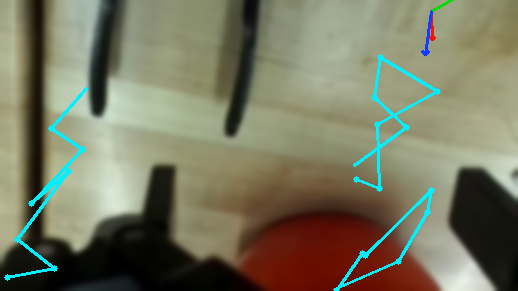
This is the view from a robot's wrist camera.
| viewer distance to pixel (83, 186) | 275 mm |
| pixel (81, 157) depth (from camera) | 261 mm |
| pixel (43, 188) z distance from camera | 285 mm |
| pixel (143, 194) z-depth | 282 mm |
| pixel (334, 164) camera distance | 271 mm |
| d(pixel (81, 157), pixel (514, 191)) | 236 mm |
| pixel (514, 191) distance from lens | 289 mm |
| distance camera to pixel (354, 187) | 283 mm |
